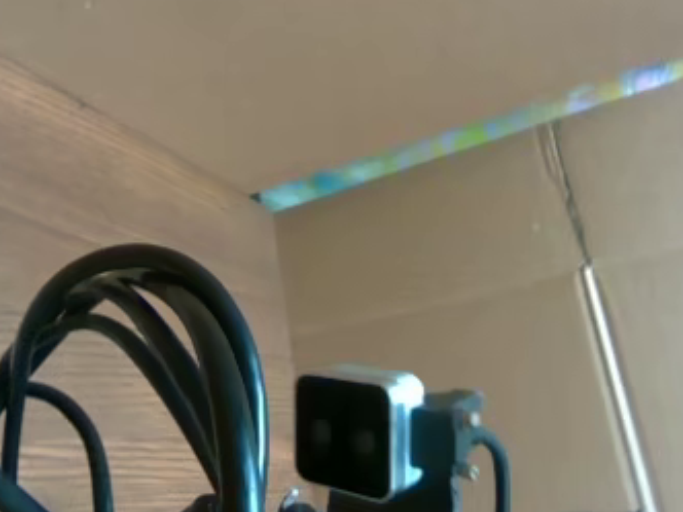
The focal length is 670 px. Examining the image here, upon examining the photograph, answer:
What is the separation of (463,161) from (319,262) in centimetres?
26.6

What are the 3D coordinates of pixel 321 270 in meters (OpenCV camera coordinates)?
(-0.034, 0.024, 1.072)

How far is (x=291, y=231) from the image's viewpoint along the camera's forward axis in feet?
3.650

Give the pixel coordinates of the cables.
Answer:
[147, 262]

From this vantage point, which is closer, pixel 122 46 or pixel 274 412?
pixel 122 46

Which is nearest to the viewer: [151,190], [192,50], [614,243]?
[192,50]

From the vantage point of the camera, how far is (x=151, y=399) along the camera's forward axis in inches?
27.49

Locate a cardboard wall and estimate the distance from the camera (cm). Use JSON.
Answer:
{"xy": [677, 235], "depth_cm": 87.9}

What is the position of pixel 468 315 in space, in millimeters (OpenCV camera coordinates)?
(174, 85, 959)

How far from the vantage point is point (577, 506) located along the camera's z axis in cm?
85.0

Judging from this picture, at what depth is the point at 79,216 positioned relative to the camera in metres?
0.674

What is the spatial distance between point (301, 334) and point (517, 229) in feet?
1.174

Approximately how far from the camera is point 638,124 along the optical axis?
929 millimetres

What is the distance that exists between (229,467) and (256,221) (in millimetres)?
979

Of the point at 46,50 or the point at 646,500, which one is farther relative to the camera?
the point at 646,500

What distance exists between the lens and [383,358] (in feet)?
3.262

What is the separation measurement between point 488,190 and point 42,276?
2.081 ft

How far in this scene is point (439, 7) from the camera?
2.308 feet

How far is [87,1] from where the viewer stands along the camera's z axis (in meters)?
0.597
